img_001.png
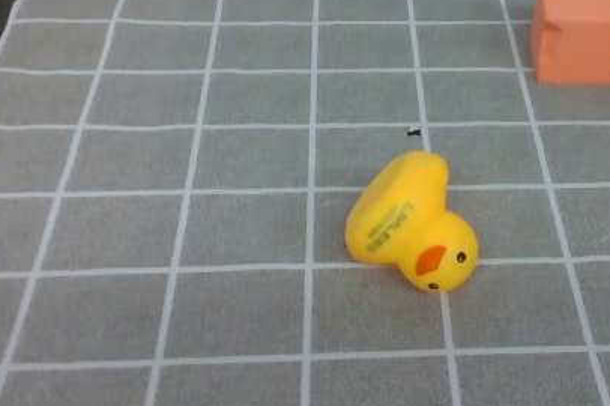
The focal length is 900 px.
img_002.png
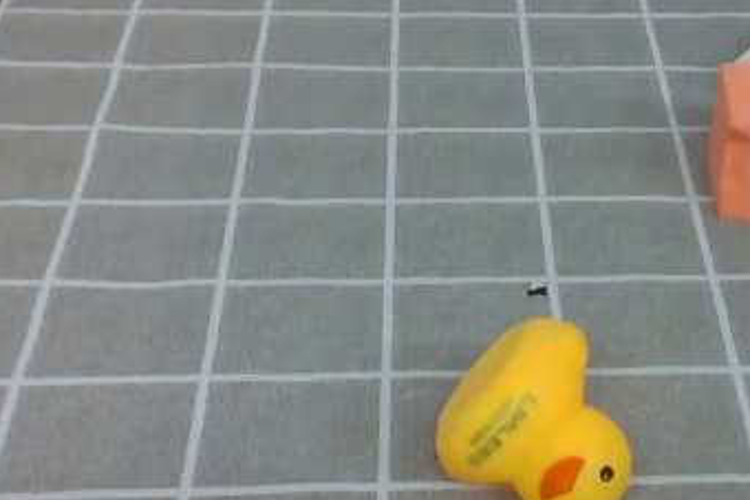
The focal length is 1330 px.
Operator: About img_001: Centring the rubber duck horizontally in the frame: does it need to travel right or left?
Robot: left
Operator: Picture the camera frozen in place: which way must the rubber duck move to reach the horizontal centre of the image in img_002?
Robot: left
